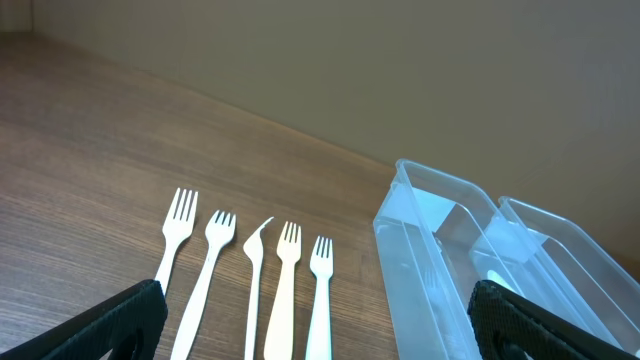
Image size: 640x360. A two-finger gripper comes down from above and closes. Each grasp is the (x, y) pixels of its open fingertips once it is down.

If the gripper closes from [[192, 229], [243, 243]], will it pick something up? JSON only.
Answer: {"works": true}

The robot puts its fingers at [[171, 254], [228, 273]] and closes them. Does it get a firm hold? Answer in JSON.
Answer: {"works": false, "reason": "misses"}

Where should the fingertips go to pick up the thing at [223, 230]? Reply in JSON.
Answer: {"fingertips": [[194, 231], [241, 243]]}

